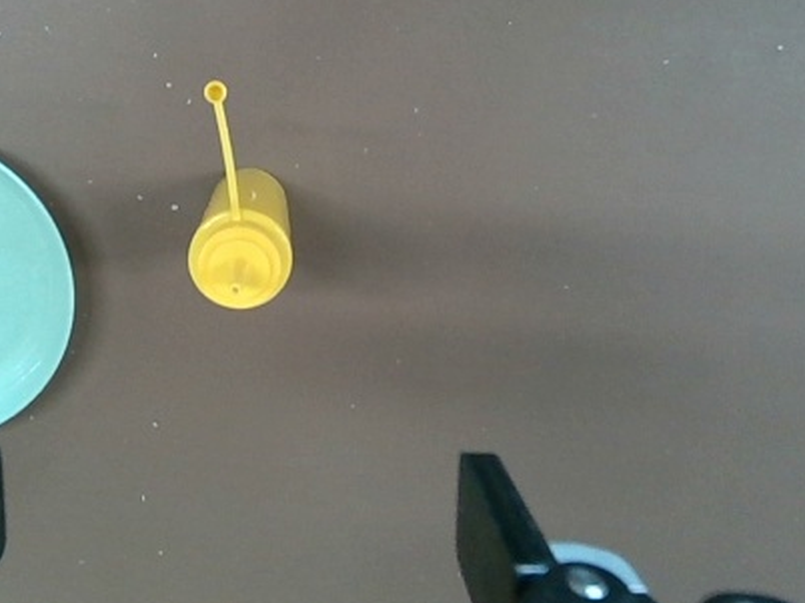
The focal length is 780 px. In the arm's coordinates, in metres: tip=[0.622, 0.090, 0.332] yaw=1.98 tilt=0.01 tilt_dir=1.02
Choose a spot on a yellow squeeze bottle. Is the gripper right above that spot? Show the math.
Yellow squeeze bottle: at (241, 253)
Where the gripper would land: (258, 269)
Gap right in the image ≈ -0.008 m
Gap up in the image ≈ 0.007 m
Image right, in the arm's axes = (cos(yaw), sin(yaw)) = (cos(1.98), sin(1.98)) = (-0.398, 0.917)
Image up, in the arm's axes = (-sin(yaw), cos(yaw)) = (-0.917, -0.398)
Move = gap right × image right + gap up × image up = -0.008 × (-0.398, 0.917) + 0.007 × (-0.917, -0.398) = (-0.003, -0.010) m
Target = tip + move = (0.622, 0.090) + (-0.003, -0.010) = (0.619, 0.080) m
Distance to move = √((-0.003)² + (-0.010)²) = 0.010 m
Lined up (within 0.02 m)? 0.010 < 0.02, so yes
